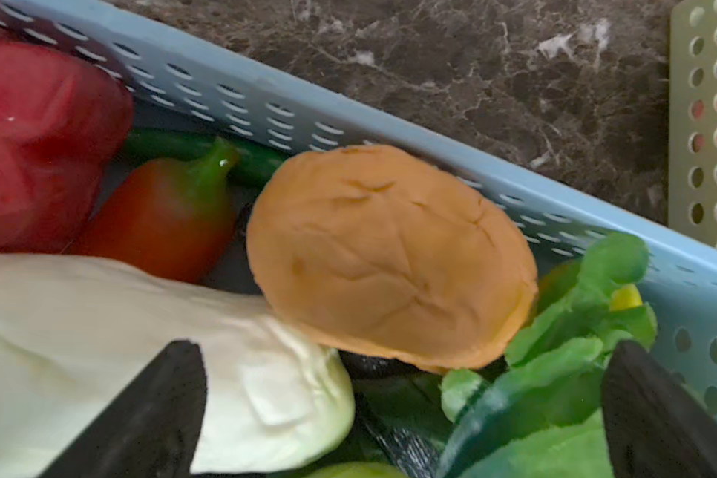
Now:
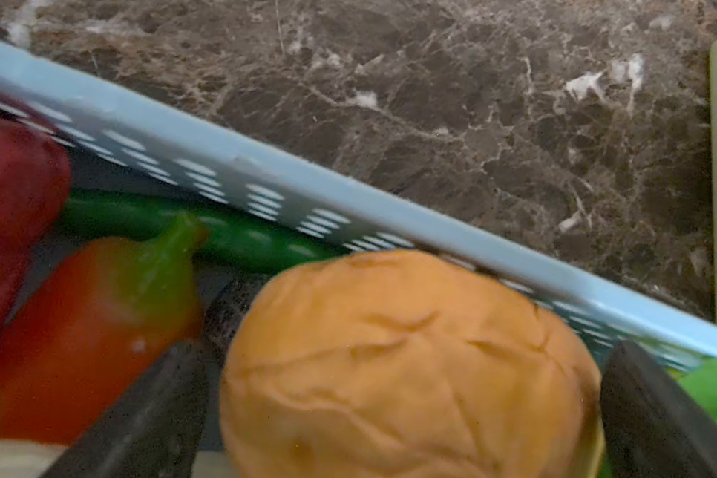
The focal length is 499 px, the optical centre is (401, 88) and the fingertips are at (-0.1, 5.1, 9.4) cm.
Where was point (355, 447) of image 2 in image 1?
[330, 261]
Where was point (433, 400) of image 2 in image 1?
[384, 235]
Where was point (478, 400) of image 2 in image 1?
[415, 240]
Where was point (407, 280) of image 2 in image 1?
[377, 162]
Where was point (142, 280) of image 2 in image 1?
[191, 186]
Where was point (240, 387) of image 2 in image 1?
[259, 225]
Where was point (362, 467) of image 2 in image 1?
[335, 274]
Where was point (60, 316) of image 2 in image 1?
[132, 210]
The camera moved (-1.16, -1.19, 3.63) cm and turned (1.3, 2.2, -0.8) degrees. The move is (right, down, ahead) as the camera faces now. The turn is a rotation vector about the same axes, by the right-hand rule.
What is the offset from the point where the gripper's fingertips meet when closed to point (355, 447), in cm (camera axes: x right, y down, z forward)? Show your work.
Same point in image 1: (330, 261)
Lens distortion: small
Corrected for the turn = (330, 261) rotated by (-1.3, -2.2, 0.8) degrees = (307, 274)
Disparity in y = 274 - 447 = -173 px
Pixels from centre = 274 - 88 = 186 px
Depth = (focal length * move down - pixels from centre * move ahead) / disparity = (499 * (-1.19) - 186 * 3.63) / (-173) = (-593.81 - 675.18) / (-173) = -1268.99 / (-173) = 7.3 cm
Right of the camera ~ -0.7 cm
Down from the camera ~ 5.0 cm
From the fingertips = (right, down, depth) - fingertips = (-0.7, 5.0, 7.3) - (-0.1, 5.1, 9.4) = (-0.6, -0.1, -2.1) cm
Between the fingers? maybe
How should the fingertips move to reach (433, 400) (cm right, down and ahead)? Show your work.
Same point in image 1: (384, 235)
Lens distortion: small
Corrected for the turn = (384, 235) rotated by (-1.3, -2.2, 0.8) degrees = (362, 247)
Disparity in y = 247 - 400 = -153 px
Pixels from centre = 247 - 88 = 159 px
Depth = (focal length * move down - pixels from centre * move ahead) / disparity = (499 * (-1.19) - 159 * 3.63) / (-153) = (-593.81 - 577.17) / (-153) = -1170.98 / (-153) = 7.7 cm
Right of the camera ~ 0.5 cm
Down from the camera ~ 4.5 cm
From the fingertips = (right, down, depth) - fingertips = (0.5, 4.5, 7.7) - (-0.1, 5.1, 9.4) = (0.6, -0.6, -1.7) cm
Between the fingers? maybe
